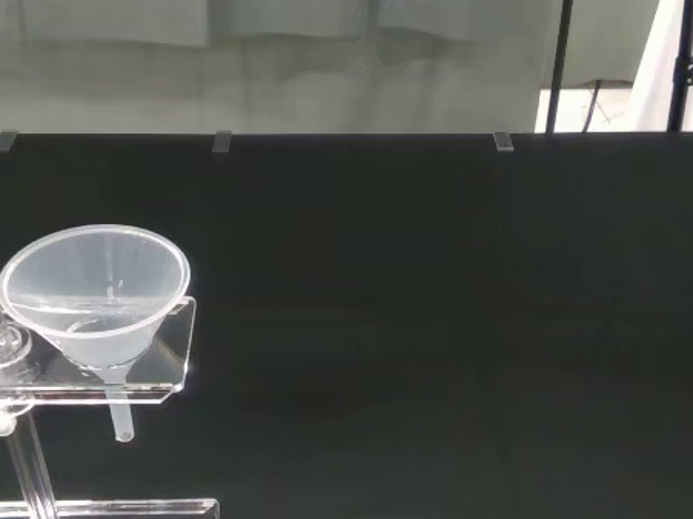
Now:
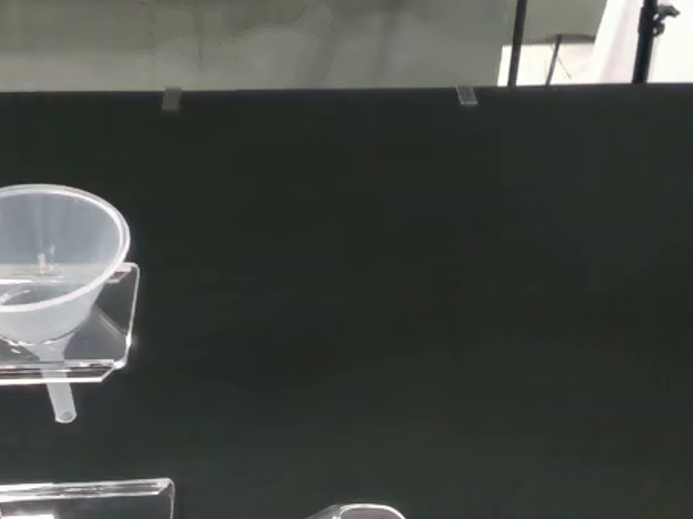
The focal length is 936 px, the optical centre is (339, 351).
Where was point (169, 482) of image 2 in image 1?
[215, 502]
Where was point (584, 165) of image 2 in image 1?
[616, 209]
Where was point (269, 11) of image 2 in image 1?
[316, 59]
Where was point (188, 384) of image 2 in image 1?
[233, 411]
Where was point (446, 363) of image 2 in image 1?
[478, 396]
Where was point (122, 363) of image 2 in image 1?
[180, 387]
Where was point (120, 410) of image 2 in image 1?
[170, 434]
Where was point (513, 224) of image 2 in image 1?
[546, 266]
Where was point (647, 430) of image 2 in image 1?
[671, 465]
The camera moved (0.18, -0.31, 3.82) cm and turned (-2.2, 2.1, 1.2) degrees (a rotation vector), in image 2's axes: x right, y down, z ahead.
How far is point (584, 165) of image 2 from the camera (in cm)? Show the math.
Same point in image 1: (616, 209)
Lens distortion: small
With the camera's turn undone = (616, 209) rotated by (2.2, -2.1, -1.2) degrees = (577, 168)
Shift in x = 577 − 584 = -7 px, too small to triangulate
Depth ≈ 90.2 cm
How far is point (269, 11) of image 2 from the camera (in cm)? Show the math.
Same point in image 1: (316, 59)
Lens distortion: small
With the camera's turn undone = (316, 59) rotated by (2.2, -2.1, -1.2) degrees = (275, 19)
Shift in y = 19 − 11 = 8 px, too small to triangulate
Depth ≈ 117.0 cm
